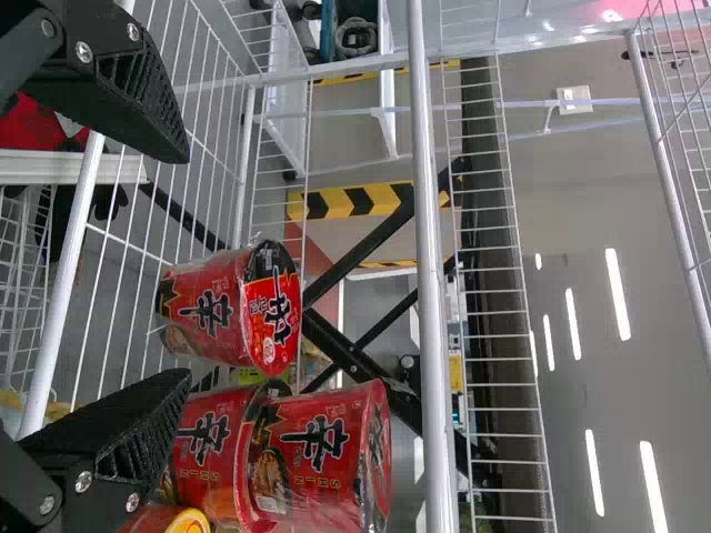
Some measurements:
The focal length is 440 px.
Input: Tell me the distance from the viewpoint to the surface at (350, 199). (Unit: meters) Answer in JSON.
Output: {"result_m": 1.74}
